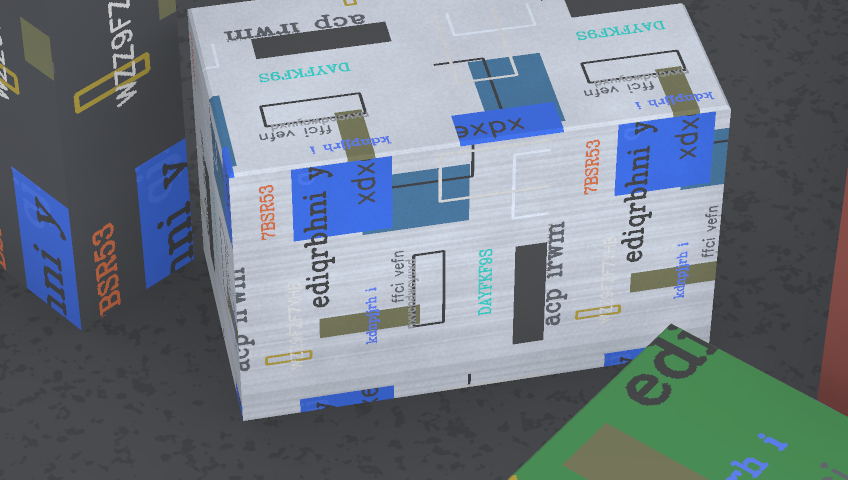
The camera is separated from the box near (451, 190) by 0.677 metres.
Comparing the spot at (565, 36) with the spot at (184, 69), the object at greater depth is the spot at (184, 69).
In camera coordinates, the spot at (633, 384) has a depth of 0.647 metres.
